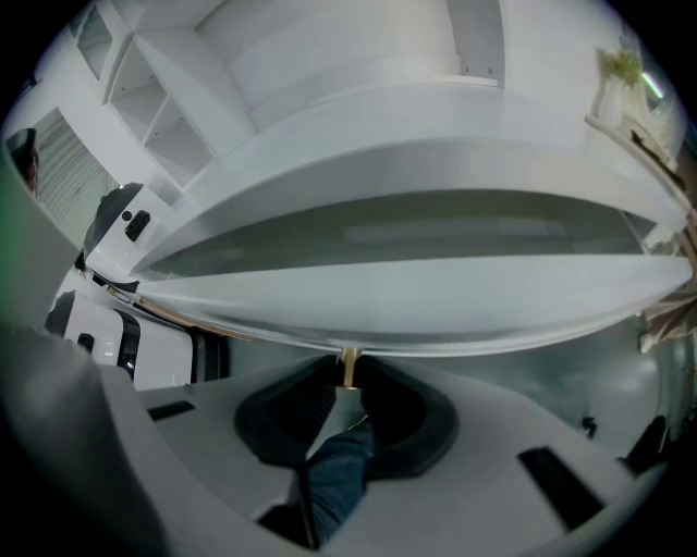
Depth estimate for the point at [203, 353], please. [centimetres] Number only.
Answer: 77.5
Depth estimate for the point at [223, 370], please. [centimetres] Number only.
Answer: 87.9
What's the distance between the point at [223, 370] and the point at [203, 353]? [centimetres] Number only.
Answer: 20.2
